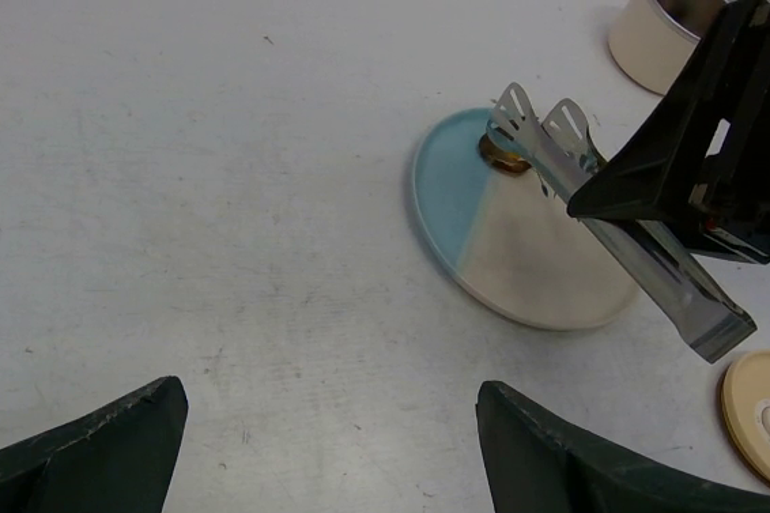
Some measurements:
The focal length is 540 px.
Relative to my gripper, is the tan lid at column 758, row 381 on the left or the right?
It's right for the tan lid at column 758, row 381.
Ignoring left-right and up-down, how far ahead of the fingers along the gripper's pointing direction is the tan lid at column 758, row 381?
Around 5.9in to go.
